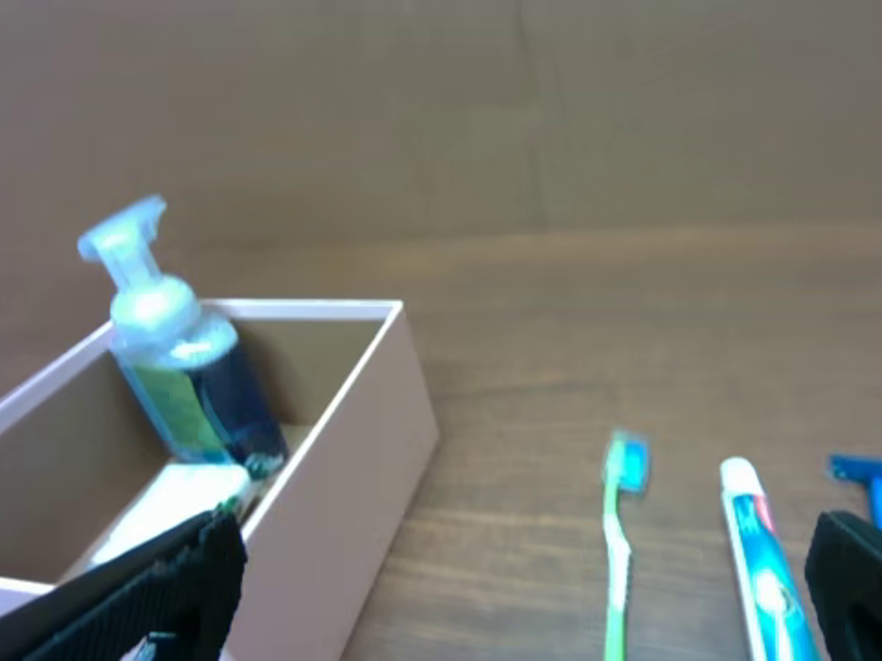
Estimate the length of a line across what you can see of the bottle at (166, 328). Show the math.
Physical size ≈ 15.5 cm
Endpoints: (106, 221), (242, 465)
Size in pixels = √((242 − 106)² + (465 − 221)²) = 279 px
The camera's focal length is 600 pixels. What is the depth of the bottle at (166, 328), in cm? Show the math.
Distance from the camera = focal length × physical size ÷ size in pixels = 600 × 15.5 ÷ 279 = 33.3 cm
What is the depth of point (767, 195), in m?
0.58
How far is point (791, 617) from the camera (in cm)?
24.7
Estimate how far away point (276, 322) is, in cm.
36.2
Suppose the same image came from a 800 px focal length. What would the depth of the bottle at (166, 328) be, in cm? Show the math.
Distance from the camera = focal length × physical size ÷ size in pixels = 800 × 15.5 ÷ 279 = 44.4 cm
